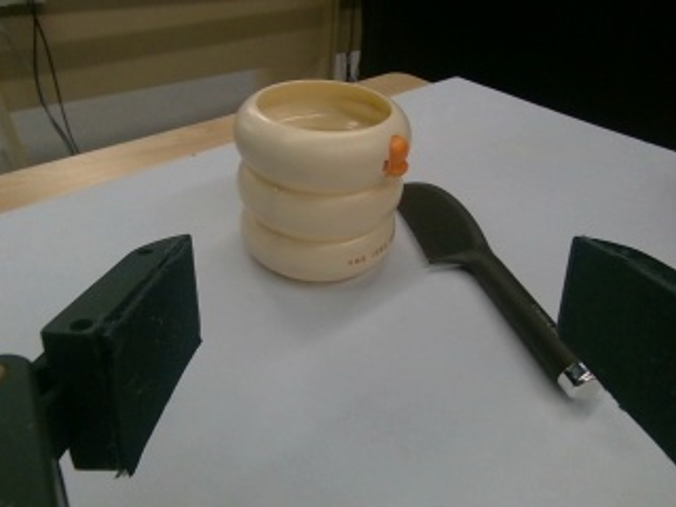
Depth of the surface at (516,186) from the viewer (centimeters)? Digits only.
40.3
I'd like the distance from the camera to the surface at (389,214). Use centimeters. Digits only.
27.9
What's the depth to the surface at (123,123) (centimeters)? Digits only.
183.0
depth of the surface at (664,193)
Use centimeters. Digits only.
41.1
